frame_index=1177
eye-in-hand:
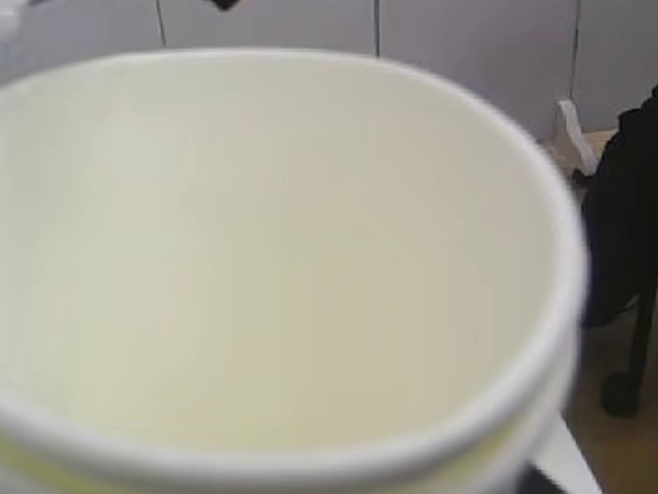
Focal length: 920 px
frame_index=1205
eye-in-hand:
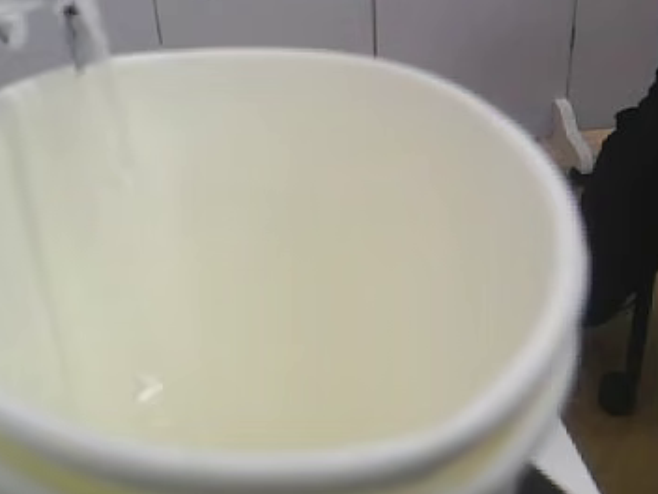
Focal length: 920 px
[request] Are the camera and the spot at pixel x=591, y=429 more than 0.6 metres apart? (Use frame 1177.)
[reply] yes
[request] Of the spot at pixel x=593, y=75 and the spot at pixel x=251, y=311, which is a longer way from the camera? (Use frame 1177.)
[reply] Of the pair the spot at pixel x=593, y=75 and the spot at pixel x=251, y=311, the one farther out is the spot at pixel x=593, y=75.
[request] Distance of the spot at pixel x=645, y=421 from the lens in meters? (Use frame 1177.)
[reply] Along the camera's viewing axis, the spot at pixel x=645, y=421 is 1.40 metres out.
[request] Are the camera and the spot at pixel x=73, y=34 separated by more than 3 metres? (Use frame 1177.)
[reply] no
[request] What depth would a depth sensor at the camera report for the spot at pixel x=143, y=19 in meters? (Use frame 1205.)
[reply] Along the camera's viewing axis, the spot at pixel x=143, y=19 is 1.63 metres out.
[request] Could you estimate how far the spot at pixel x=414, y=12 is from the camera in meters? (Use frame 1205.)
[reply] The z-distance from the camera to the spot at pixel x=414, y=12 is 1.78 metres.
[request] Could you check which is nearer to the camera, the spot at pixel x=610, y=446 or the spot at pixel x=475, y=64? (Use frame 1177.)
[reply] In the depth comparison of the spot at pixel x=610, y=446 and the spot at pixel x=475, y=64, the closer one is the spot at pixel x=610, y=446.
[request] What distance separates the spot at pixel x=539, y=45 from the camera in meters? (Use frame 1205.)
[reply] As far as I can tell, the spot at pixel x=539, y=45 is 1.90 metres from the camera.
